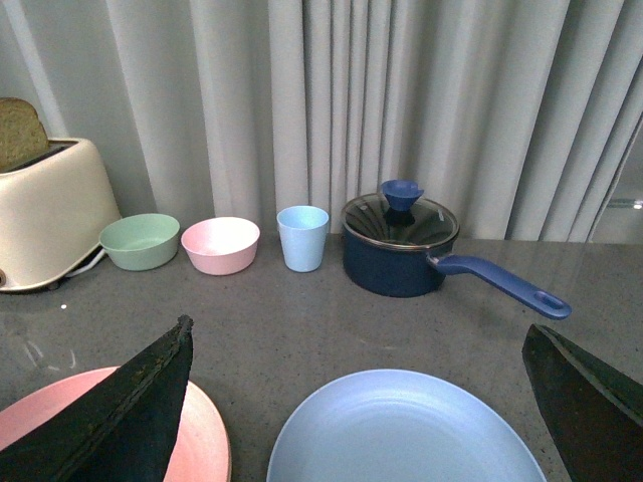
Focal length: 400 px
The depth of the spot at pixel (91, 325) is 49.5 centimeters.
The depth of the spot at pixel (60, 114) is 61.1 centimeters.
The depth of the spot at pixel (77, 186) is 58.4 centimeters.
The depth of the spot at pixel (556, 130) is 57.9 centimeters.
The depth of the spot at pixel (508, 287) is 43.1 centimeters.
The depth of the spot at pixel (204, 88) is 57.0 centimeters.
